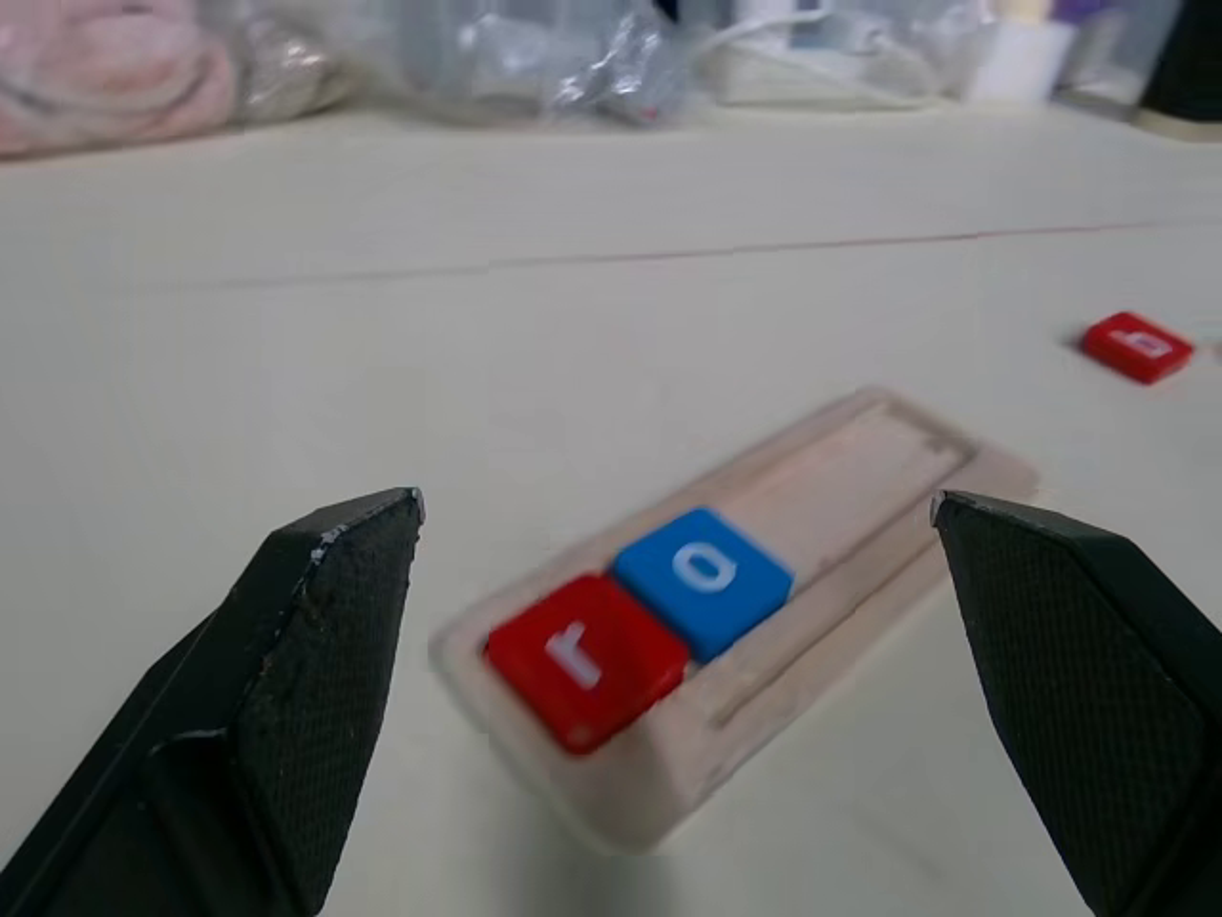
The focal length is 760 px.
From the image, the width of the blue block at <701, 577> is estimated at 3.1cm.
